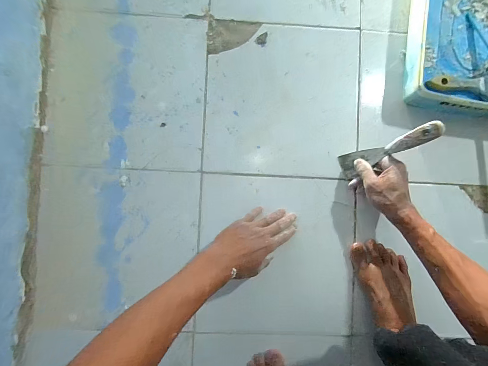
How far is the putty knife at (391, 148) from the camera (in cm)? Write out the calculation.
Edge pixels: (340, 168), (445, 128)
Actual size across the line of sight: about 19.0 cm
Size in pixels = sqrt((445 - 340)^2 + (168 - 128)^2) = 112 px
Focal length: about 250 px
Distance from the camera = focal length * actual size / size in pixels = 250 * 19.0 / 112 = 42.4 cm
